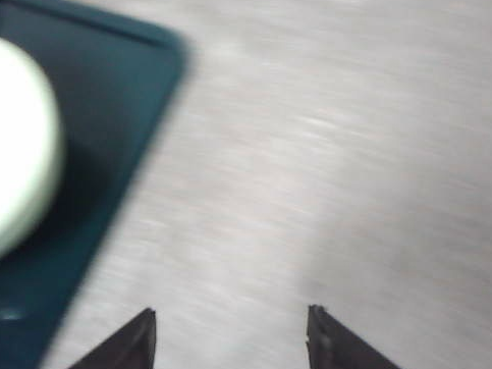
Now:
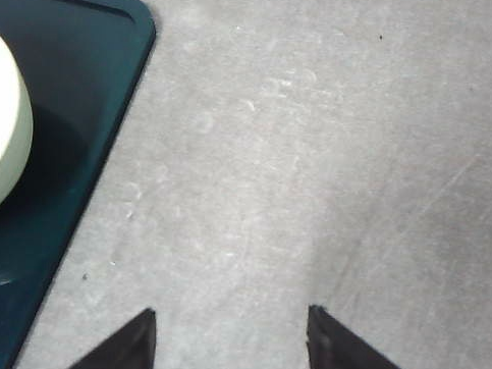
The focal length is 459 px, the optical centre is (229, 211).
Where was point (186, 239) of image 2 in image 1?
[208, 284]
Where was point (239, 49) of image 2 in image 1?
[273, 85]
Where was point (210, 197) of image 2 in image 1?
[235, 240]
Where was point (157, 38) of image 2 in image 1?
[191, 71]
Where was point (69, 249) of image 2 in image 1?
[82, 289]
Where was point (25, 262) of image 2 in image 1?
[36, 300]
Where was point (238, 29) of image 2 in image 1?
[273, 64]
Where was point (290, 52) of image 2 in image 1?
[327, 91]
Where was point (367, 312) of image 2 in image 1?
out of view
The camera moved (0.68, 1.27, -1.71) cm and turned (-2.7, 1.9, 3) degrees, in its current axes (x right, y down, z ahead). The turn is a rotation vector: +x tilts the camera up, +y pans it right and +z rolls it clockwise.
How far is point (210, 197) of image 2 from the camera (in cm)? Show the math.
In image 1: (235, 240)
Lens distortion: small
Without the rotation = (235, 240) rotated by (2.7, -1.9, -3) degrees = (221, 218)
Shift in y = 218 - 197 = 21 px
Pixels from centre = 218 - 211 = 7 px
Depth = (focal length * move down - pixels from centre * move ahead) / shift = (459 * 1.27 - 7 * (-1.71)) / 21 = (582.93 - (-11.97)) / 21 = 594.9 / 21 = 28.3 cm
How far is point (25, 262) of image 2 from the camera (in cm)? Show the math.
In image 1: (36, 300)
Lens distortion: small
Without the rotation = (36, 300) rotated by (2.7, -1.9, -3) degrees = (24, 289)
Shift in y = 289 - 262 = 27 px
Pixels from centre = 289 - 211 = 78 px
Depth = (focal length * move down - pixels from centre * move ahead) / shift = (459 * 1.27 - 78 * (-1.71)) / 27 = (582.93 - (-133.38)) / 27 = 716.31 / 27 = 26.5 cm
